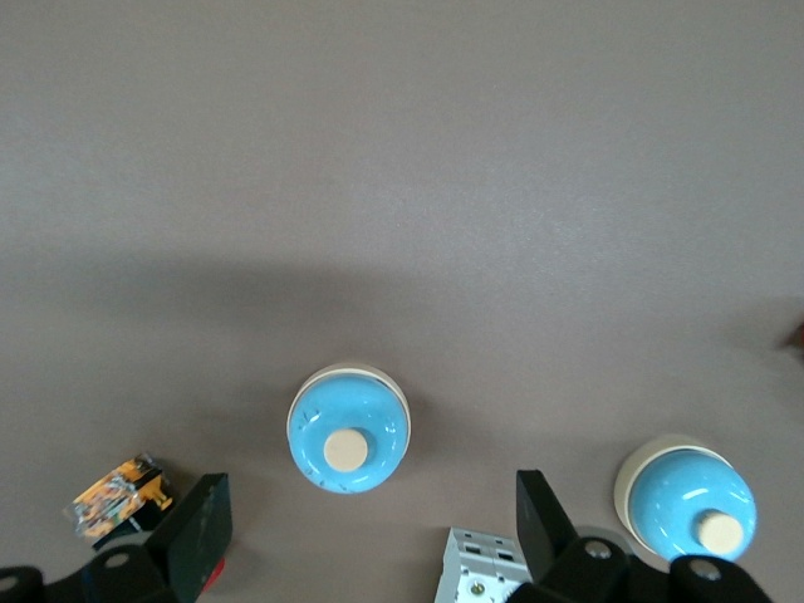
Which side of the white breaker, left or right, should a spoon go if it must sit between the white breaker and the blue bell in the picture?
left

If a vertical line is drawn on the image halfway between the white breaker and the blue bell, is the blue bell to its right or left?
left

